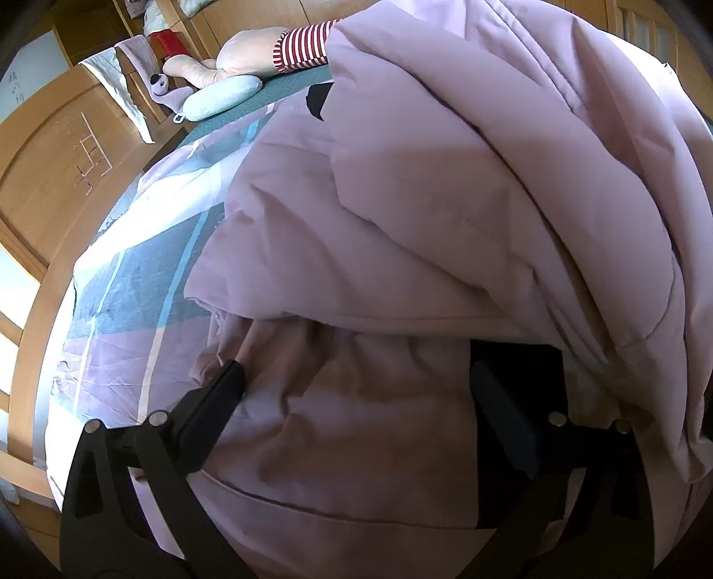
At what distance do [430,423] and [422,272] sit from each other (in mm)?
51

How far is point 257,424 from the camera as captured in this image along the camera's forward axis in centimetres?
8.8

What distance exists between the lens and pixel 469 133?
0.07m

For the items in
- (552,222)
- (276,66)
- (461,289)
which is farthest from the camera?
(276,66)

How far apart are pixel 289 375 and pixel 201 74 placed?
984mm

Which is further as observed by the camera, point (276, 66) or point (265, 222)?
point (276, 66)

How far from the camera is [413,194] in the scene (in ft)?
0.27

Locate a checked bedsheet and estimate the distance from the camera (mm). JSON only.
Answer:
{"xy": [134, 285], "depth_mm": 256}

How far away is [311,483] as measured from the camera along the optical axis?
0.07m

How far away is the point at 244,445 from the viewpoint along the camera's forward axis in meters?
0.08

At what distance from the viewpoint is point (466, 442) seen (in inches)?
2.94

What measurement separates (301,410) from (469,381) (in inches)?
2.45

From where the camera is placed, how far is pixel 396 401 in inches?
3.49

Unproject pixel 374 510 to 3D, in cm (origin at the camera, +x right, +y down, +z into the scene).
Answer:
(0.5, 6.8, 6.2)

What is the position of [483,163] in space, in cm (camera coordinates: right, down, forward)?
(3.8, -3.7, 7.1)

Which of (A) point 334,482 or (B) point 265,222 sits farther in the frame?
(B) point 265,222

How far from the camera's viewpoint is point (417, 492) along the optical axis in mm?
65

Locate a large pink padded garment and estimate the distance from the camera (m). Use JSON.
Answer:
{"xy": [424, 214], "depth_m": 0.081}

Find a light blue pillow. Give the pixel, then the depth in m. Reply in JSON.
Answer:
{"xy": [223, 100], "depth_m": 0.593}
